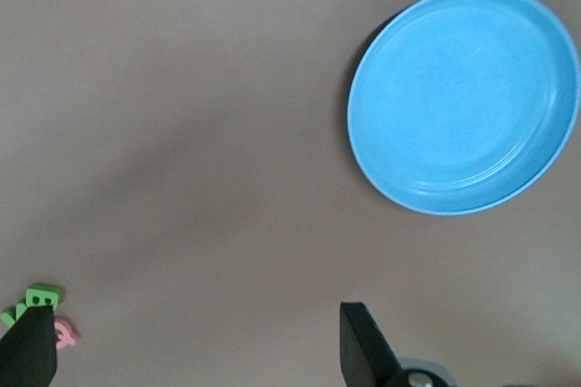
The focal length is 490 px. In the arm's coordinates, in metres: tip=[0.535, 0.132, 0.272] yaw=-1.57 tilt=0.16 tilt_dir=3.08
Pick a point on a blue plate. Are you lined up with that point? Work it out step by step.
Blue plate: pixel (466, 94)
Where the gripper would land: (216, 121)
Offset right in the image ~ 0.218 m
Offset up in the image ~ 0.023 m
Image right, in the arm's axes = (cos(yaw), sin(yaw)) = (cos(-1.57), sin(-1.57)) = (0.001, -1.000)
Image up, in the arm's axes = (-sin(yaw), cos(yaw)) = (1.000, 0.001)
Move = offset right * image right + offset up * image up = 0.218 * (0.001, -1.000) + 0.023 * (1.000, 0.001) = (0.023, -0.218) m
Goal = tip + move = (0.535, 0.132) + (0.023, -0.218) = (0.558, -0.086) m
Length of the move = sqrt(0.023**2 + (-0.218)**2) = 0.219 m
Lined up (within 0.02 m)? 0.219 >= 0.02, so no
